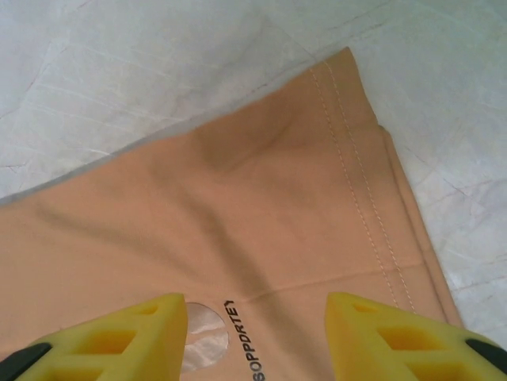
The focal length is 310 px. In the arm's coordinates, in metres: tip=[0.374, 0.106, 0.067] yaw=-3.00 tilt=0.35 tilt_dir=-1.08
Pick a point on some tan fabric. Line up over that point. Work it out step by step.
Tan fabric: at (280, 205)
Going straight down, the gripper lands at: (268, 251)
Offset right in the picture ≈ 0.006 m
Offset up in the picture ≈ 0.021 m
Picture right, in the arm's axes = (cos(yaw), sin(yaw)) = (cos(-3.00), sin(-3.00)) = (-0.990, -0.141)
Picture up, in the arm's axes = (-sin(yaw), cos(yaw)) = (0.141, -0.990)
Move = offset right × picture right + offset up × picture up = 0.006 × (-0.990, -0.141) + 0.021 × (0.141, -0.990) = (-0.003, -0.022) m
Goal = tip + move = (0.374, 0.106) + (-0.003, -0.022) = (0.371, 0.084) m
Length of the move = √((-0.003)² + (-0.022)²) = 0.022 m
Lined up already (within 0.02 m)? 0.022 ≥ 0.02, so no
